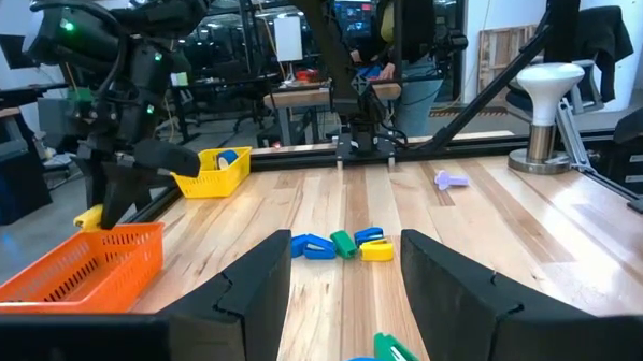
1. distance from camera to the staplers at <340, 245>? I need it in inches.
approximately 16.6 in
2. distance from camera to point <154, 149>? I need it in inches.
approximately 13.2 in
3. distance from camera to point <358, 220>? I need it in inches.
approximately 20.2 in
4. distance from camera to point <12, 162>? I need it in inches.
approximately 111.2 in
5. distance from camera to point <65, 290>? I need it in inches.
approximately 15.5 in
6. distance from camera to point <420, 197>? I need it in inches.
approximately 22.4 in
